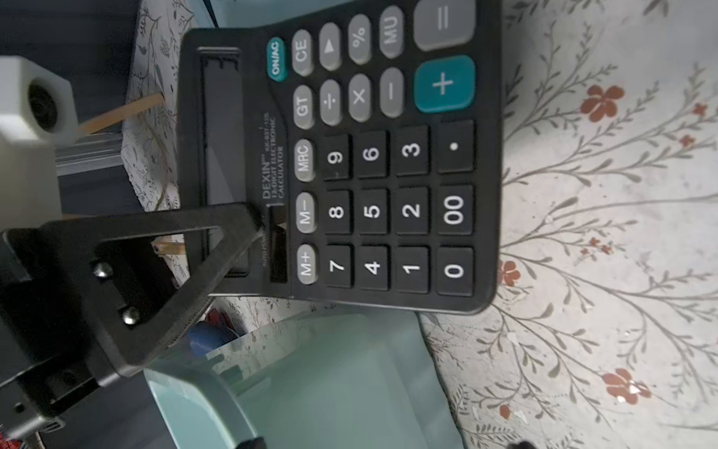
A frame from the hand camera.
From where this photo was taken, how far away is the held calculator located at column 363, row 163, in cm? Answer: 15.0 cm.
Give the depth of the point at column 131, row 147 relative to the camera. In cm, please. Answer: 67.6 cm.
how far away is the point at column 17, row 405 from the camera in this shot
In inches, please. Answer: 5.5 in.
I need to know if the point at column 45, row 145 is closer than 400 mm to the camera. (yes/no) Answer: Yes.
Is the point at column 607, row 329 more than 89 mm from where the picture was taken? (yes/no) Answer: Yes.
